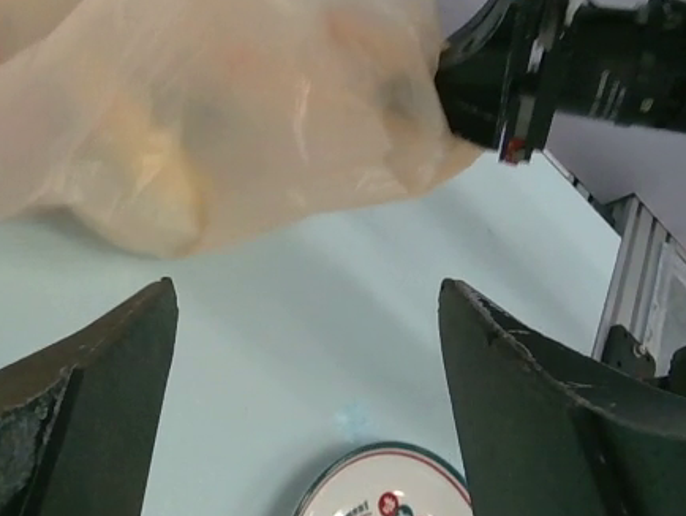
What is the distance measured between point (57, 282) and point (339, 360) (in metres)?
0.215

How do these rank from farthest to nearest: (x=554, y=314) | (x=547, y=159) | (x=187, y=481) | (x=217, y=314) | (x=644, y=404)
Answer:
(x=547, y=159)
(x=554, y=314)
(x=217, y=314)
(x=187, y=481)
(x=644, y=404)

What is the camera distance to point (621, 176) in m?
0.804

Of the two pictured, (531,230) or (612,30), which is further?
(531,230)

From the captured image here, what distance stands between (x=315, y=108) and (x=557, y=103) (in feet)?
0.436

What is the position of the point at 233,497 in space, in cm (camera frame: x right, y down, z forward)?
(-7.2, 15.5, 40.7)

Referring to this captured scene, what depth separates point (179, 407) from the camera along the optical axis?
1.330ft

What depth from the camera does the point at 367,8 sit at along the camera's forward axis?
0.324 m

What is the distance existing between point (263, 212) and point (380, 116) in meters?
0.102

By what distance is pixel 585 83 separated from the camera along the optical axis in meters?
0.289

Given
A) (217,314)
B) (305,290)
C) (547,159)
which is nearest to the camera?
(217,314)

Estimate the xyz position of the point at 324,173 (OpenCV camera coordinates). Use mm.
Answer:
(-12, -53, 376)

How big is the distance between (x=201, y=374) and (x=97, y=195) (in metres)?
0.139

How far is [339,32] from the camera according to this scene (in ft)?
1.093

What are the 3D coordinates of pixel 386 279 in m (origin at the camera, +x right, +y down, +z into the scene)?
(0.037, 0.017, 0.542)

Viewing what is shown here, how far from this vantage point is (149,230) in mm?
397

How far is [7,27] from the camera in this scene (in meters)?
0.330

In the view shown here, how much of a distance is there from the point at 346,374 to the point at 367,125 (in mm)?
209

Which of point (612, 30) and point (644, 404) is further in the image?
point (612, 30)

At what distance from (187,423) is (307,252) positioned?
0.546 ft

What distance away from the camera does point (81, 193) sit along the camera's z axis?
0.360 metres

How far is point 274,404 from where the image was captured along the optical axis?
17.52 inches

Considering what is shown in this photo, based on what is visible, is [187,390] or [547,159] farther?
[547,159]
